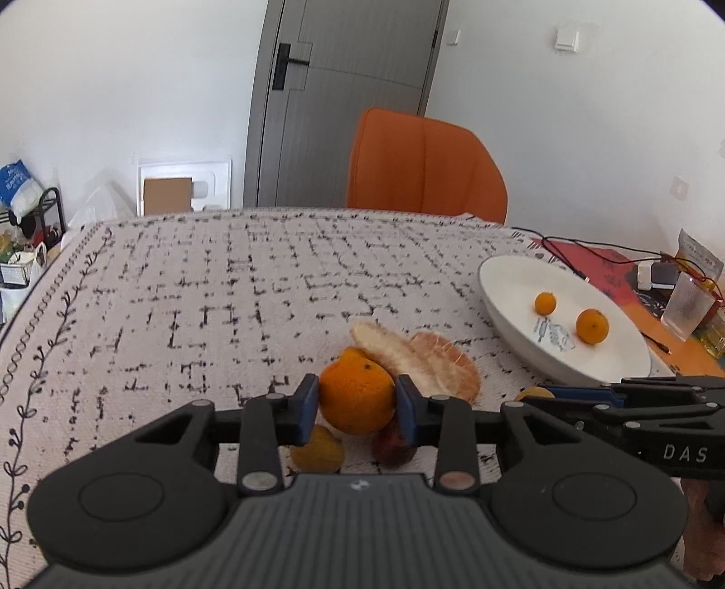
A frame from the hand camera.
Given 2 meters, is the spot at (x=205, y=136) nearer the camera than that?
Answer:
Yes.
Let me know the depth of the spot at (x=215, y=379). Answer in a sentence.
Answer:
The spot at (x=215, y=379) has a depth from the camera of 0.191 meters.
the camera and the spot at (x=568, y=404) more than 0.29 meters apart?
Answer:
No.
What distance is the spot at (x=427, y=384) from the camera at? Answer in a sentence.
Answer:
The spot at (x=427, y=384) appears at a camera distance of 0.190 meters.
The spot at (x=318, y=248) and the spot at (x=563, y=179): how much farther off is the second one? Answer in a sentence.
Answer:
How much farther the spot at (x=563, y=179) is than the spot at (x=318, y=248) from the camera: 0.556 meters.
